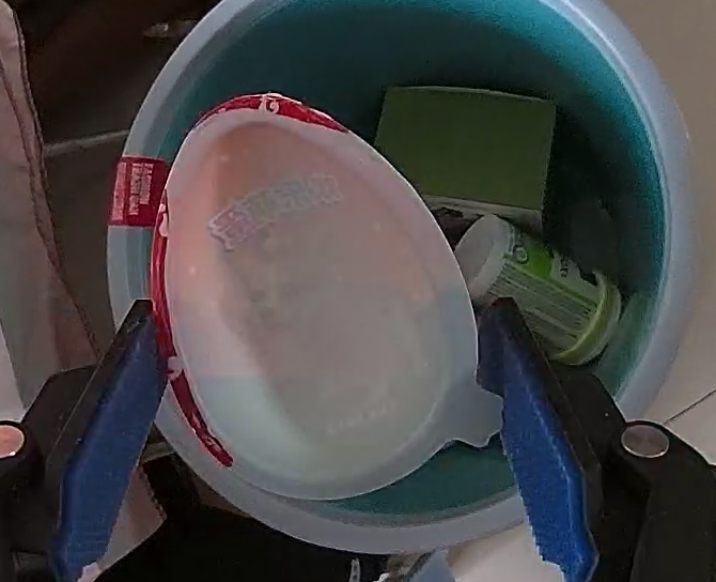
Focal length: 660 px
Distance (the green-labelled bottle at pixel (550, 280), point (589, 353)) = 4.9 centimeters.
egg-shaped plastic package pixel = (310, 296)
